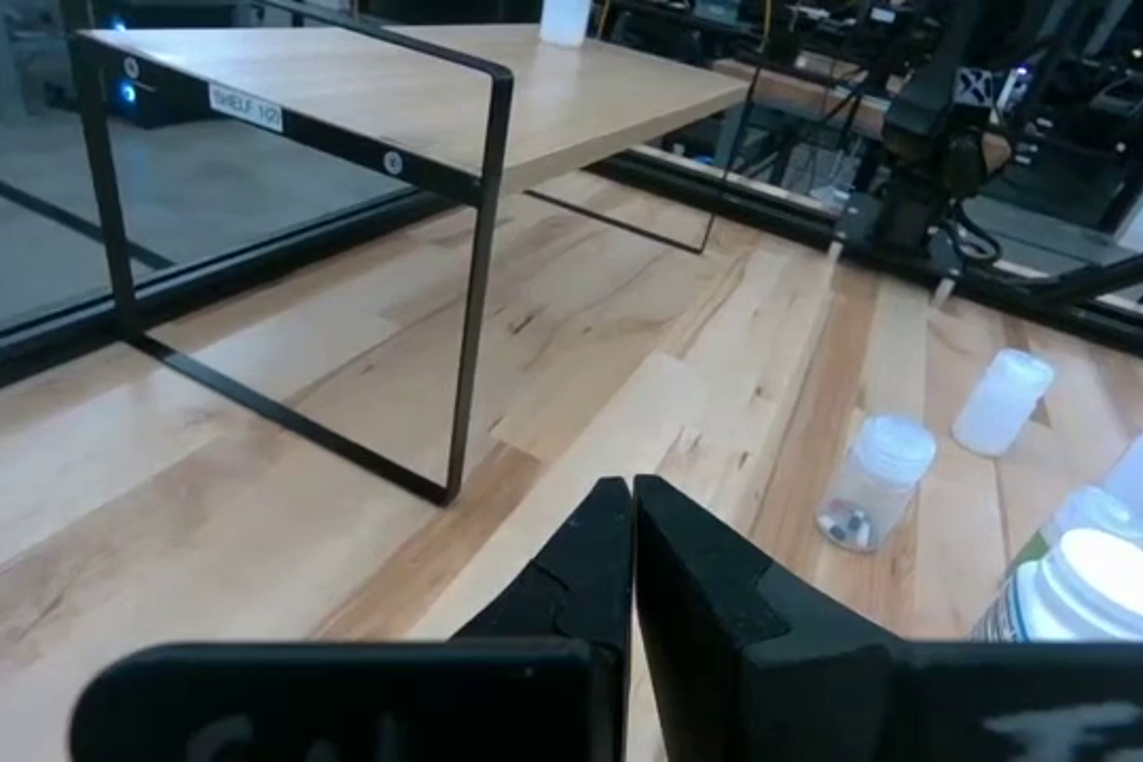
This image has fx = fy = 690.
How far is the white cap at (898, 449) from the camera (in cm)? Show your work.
Real span ≈ 3.1 cm
Edges: (862, 431), (928, 464)
Span in the image = sqrt((928 - 862)^2 + (464 - 431)^2) = 74 px
Depth = focal length * real span / span in the image = 690 * 3.1 / 74 = 28.9 cm
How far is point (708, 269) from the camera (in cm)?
59.9
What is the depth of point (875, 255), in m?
0.672
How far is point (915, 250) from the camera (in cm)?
67.6
